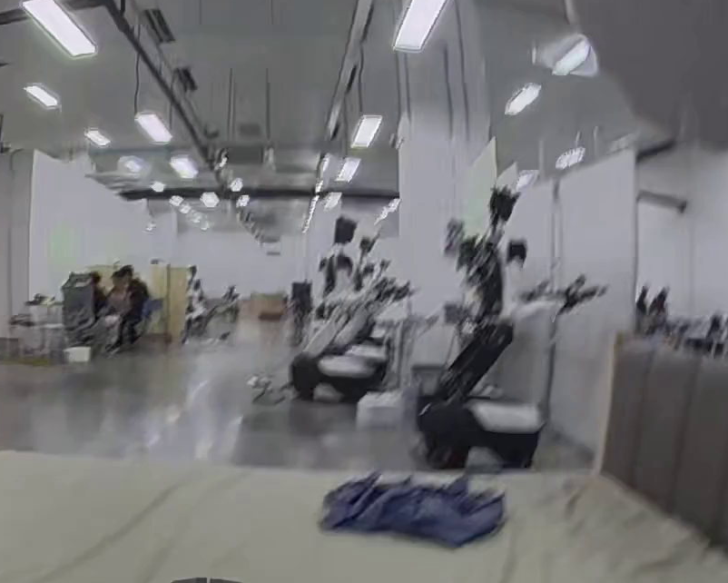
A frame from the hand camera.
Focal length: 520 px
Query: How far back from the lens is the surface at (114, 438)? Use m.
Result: 2.80m
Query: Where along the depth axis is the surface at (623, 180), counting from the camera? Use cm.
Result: 283cm
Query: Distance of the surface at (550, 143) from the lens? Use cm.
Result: 894cm
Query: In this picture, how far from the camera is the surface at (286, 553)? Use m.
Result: 0.75m
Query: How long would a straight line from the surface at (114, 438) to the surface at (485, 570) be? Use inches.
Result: 107in
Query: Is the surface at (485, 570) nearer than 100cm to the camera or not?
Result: yes
